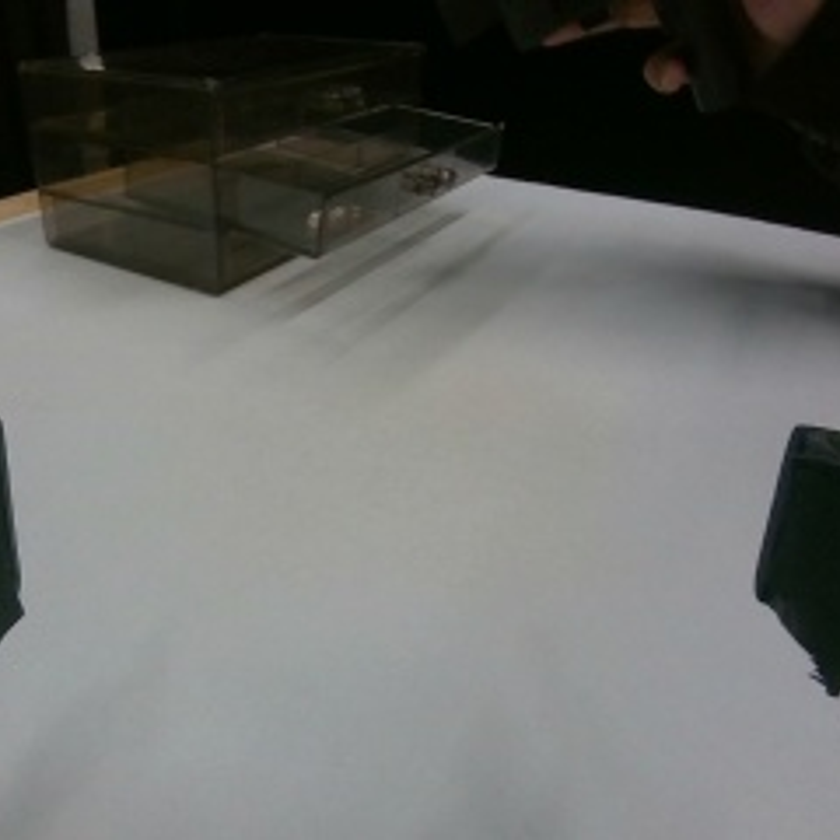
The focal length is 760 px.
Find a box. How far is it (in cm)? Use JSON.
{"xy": [229, 152], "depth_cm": 37.2}
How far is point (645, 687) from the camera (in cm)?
19.6
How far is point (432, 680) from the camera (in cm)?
19.6
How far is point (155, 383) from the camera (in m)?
0.324
